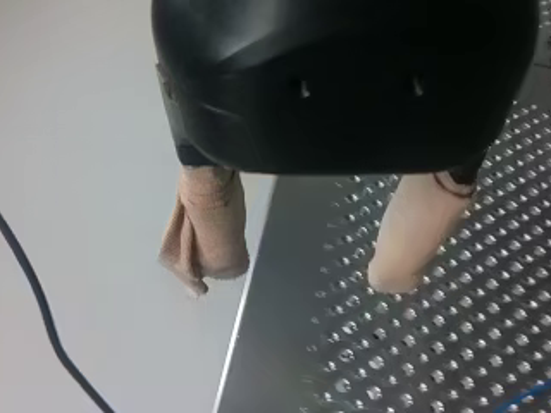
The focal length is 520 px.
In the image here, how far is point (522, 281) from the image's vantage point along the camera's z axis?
388 mm

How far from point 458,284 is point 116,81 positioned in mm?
331

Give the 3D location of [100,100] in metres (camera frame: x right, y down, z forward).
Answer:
(-0.147, -0.089, 0.449)

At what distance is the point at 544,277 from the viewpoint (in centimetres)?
39.3

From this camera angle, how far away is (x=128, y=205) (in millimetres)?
389

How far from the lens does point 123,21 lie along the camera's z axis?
1.690 ft

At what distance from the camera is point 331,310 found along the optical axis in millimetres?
355

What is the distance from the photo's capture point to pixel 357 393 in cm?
32.3

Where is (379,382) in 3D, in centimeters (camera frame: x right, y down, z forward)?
(6.6, 11.2, 32.8)

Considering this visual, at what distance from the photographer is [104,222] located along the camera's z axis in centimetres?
37.8

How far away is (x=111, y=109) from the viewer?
444 millimetres

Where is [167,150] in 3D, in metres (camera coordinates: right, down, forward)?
(-0.087, -0.045, 0.425)

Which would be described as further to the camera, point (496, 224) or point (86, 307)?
point (496, 224)

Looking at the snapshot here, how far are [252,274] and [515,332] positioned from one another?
18.8cm

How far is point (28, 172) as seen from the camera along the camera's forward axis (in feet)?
1.301

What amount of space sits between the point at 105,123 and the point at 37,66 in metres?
0.091

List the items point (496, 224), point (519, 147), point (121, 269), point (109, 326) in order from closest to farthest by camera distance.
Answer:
1. point (109, 326)
2. point (121, 269)
3. point (496, 224)
4. point (519, 147)

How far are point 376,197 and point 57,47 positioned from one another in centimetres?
31.5

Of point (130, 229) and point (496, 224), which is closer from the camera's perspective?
point (130, 229)

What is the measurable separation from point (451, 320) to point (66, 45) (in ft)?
1.326

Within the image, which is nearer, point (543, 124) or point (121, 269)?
point (121, 269)

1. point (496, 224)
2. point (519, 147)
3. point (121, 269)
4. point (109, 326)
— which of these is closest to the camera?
point (109, 326)

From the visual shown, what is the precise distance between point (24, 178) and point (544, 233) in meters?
0.406
